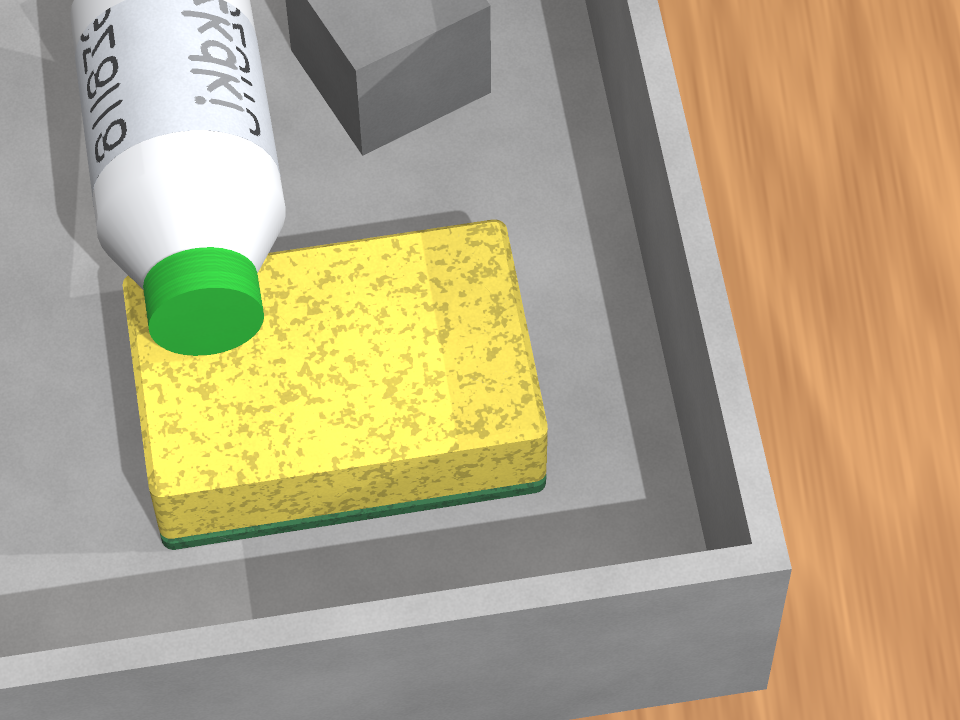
distance the bottle near 181,161 to the sponge near 348,392 (cm) = 7.4
distance the point at 710,97 to the point at 499,229 (cm) = 10.0
distance the point at 199,430 to the point at 246,294 (cm) = 3.9
distance the point at 415,42 to the point at 375,315 (cm) = 8.4
the point at 246,294 camera distance (cm) = 73.7
camera depth of the bottle near 181,161 (cm) = 74.1
the sponge near 348,392 depth (cm) = 75.3
